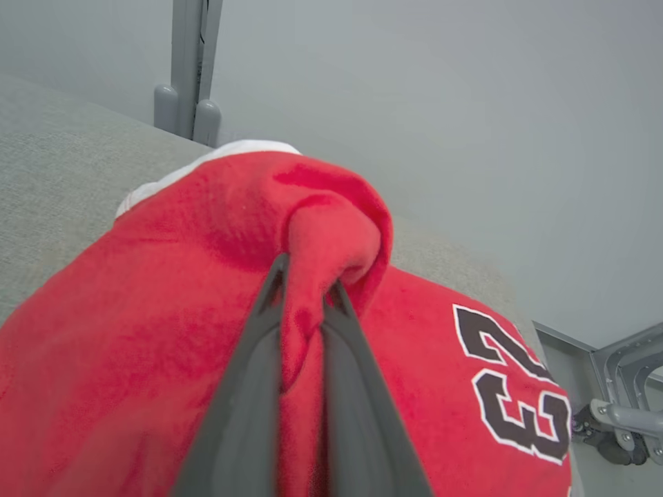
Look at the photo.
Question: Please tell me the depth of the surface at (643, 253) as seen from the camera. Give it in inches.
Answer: about 24.4 in

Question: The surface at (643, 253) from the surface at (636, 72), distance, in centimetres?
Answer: about 34.6 cm

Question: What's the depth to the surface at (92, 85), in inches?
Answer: about 20.6 in

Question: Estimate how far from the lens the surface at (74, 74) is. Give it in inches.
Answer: about 20.1 in

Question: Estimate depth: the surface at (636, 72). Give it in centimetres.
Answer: about 42.6 cm

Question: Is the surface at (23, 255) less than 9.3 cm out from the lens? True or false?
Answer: false

